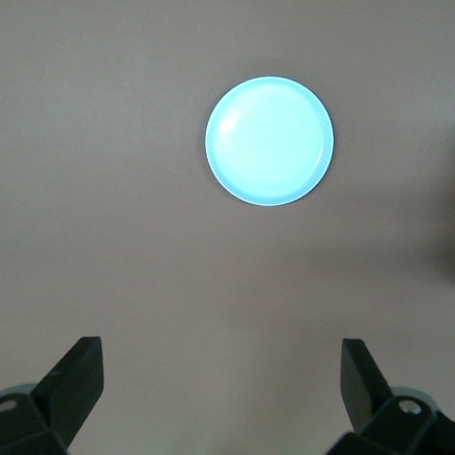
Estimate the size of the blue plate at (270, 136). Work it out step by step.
Physical size ≈ 18.5 cm
Opposite edges: (269, 77), (269, 205)
Size in the image = 205 - 77 = 128 px
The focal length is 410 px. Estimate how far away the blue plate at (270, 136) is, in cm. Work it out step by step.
Distance = focal length * physical size / size in the image = 410 * 18.5 / 128 = 59.3 cm
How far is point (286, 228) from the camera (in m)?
0.626
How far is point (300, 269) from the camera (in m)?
0.634
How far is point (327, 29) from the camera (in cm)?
58.0
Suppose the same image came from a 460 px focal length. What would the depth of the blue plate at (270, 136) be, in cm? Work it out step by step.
Distance = focal length * physical size / size in the image = 460 * 18.5 / 128 = 66.5 cm
